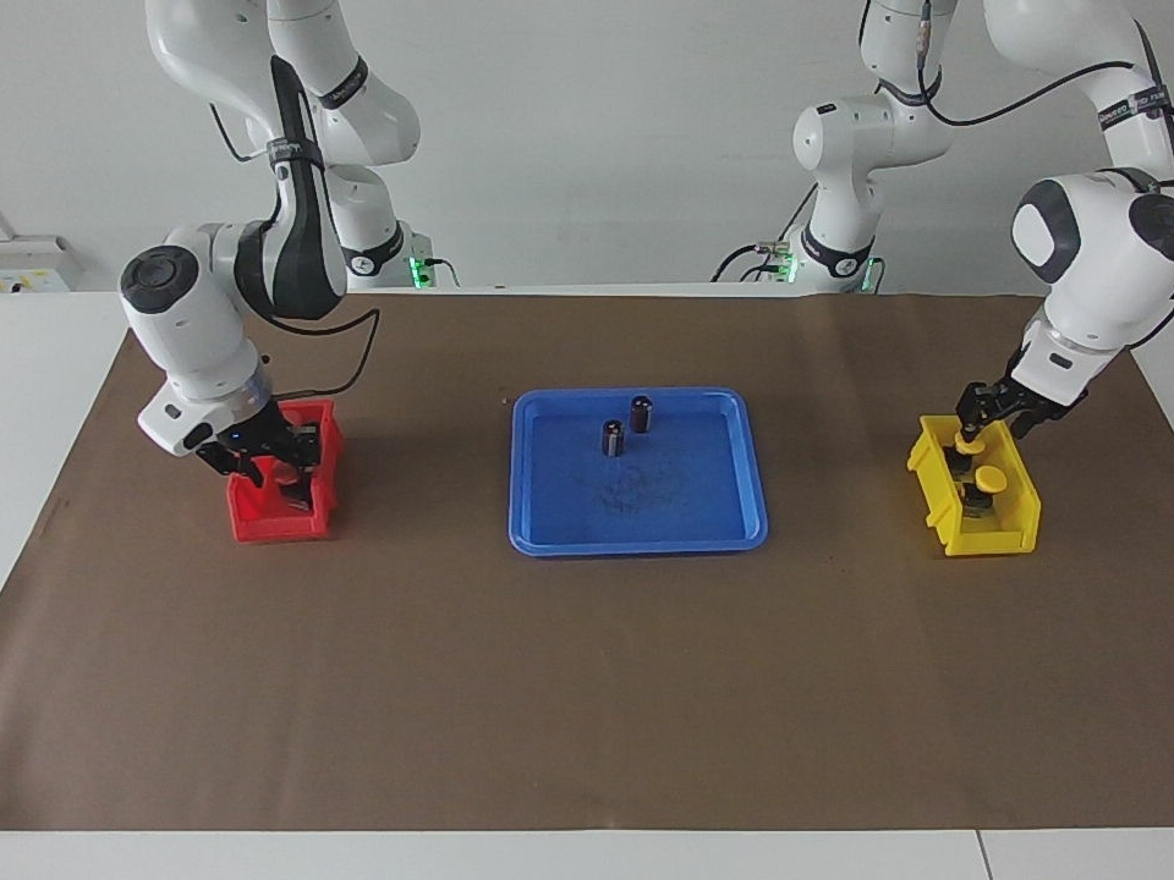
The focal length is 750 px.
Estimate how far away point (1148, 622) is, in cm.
93.1
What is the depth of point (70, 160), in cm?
168.8
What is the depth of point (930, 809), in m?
0.795
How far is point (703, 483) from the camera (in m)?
1.036
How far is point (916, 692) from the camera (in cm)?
87.0
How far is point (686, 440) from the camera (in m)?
1.075
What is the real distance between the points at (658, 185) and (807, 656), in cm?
127.7
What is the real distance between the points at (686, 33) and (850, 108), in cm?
57.1
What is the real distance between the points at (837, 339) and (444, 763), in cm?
83.8
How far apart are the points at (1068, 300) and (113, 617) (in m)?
1.126
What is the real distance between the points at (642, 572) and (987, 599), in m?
0.433
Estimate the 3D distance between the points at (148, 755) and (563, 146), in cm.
141.8
